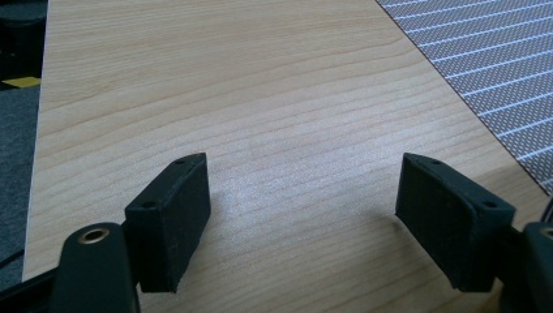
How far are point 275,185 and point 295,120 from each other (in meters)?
0.033

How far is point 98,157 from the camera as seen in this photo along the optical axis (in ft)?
0.375

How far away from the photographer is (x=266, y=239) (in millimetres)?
102

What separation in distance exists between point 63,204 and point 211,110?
68 mm

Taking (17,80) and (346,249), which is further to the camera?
(17,80)

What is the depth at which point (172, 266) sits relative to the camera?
0.066 m

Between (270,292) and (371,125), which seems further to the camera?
(371,125)

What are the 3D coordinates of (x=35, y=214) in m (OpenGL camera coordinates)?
(-0.087, -0.021, -0.101)

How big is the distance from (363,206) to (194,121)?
0.079m

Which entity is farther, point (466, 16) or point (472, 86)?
point (466, 16)

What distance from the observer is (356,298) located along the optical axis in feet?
0.306

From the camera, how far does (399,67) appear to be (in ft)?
0.491

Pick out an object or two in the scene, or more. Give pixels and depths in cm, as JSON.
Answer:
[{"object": "mat", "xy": [496, 65], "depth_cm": 15.4}]

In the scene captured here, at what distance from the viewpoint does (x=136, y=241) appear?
0.205 ft

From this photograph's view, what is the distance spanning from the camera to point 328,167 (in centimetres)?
11.7

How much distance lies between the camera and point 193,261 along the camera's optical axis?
0.316 feet

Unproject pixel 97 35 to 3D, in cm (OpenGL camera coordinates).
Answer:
(-9.6, 6.5, -15.0)

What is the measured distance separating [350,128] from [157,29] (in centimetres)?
11.8
